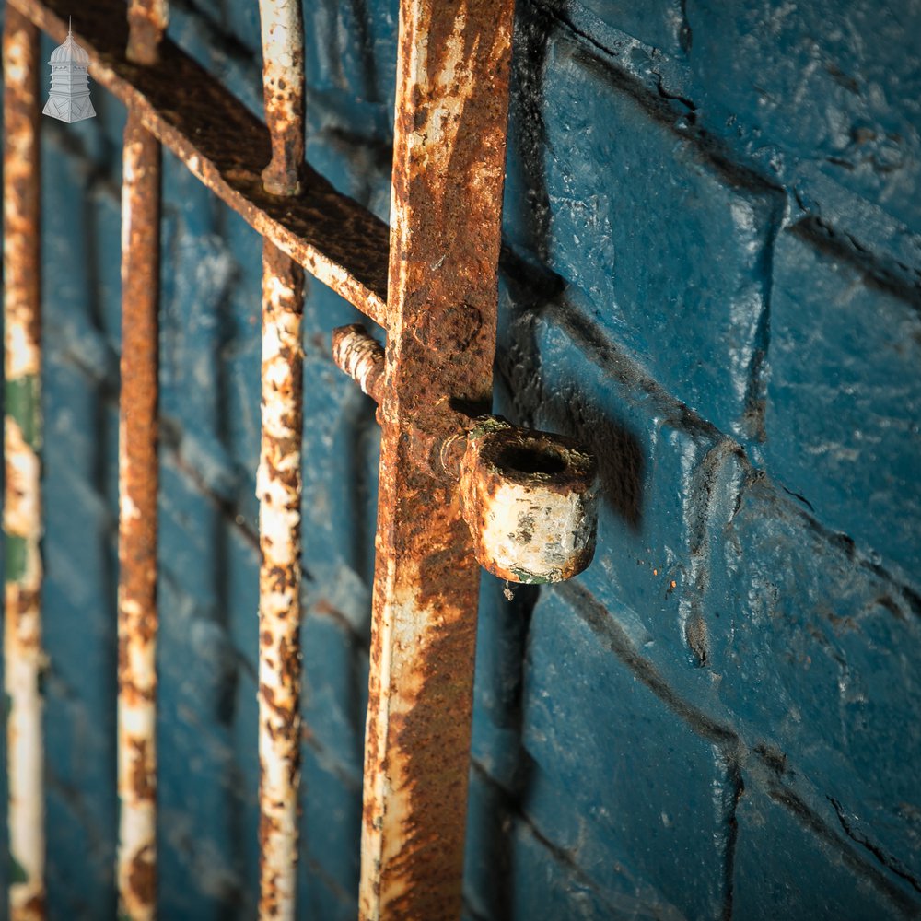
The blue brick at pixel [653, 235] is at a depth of 70.3 cm.
